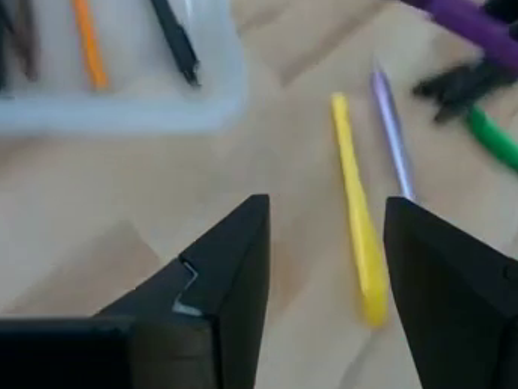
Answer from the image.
The correct sideways move for the gripper to line up with the yellow pencil at pixel [360, 217] is to the right.
Best lateral move for the gripper to line up with the purple pen at pixel [390, 134]: right.
For the yellow pencil at pixel [360, 217] versus the purple pen at pixel [390, 134] in the camera frame, the vertical direction is down.
